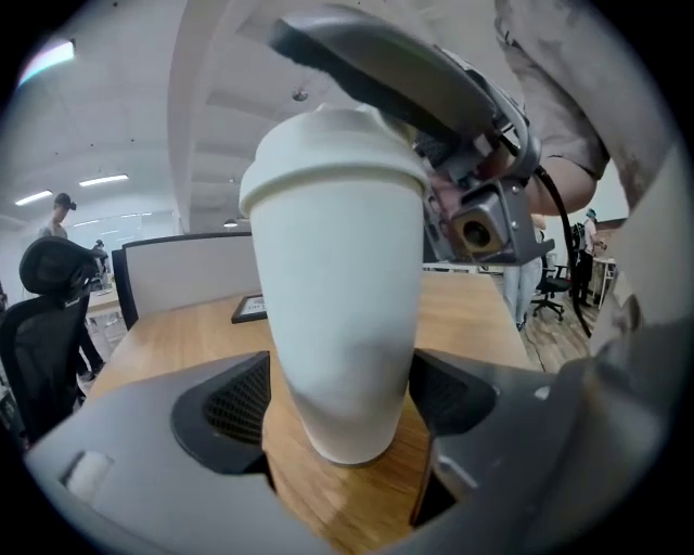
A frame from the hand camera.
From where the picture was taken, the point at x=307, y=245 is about 4.4 cm away.
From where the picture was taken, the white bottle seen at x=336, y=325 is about 4.9 cm away.
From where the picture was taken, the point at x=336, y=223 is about 4.2 cm away.
